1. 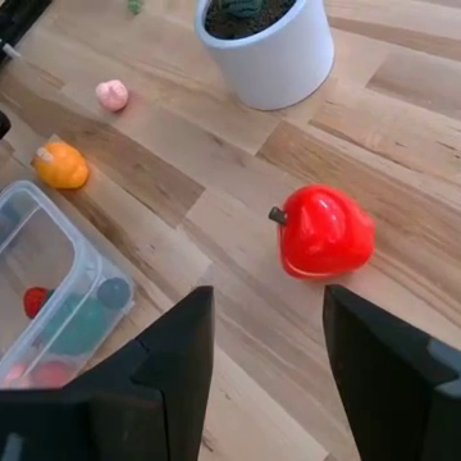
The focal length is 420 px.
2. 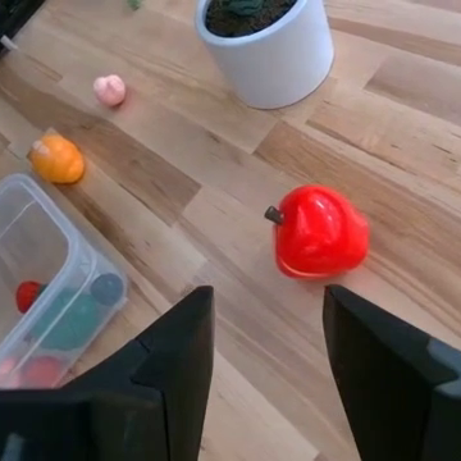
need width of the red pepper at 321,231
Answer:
2.2 in
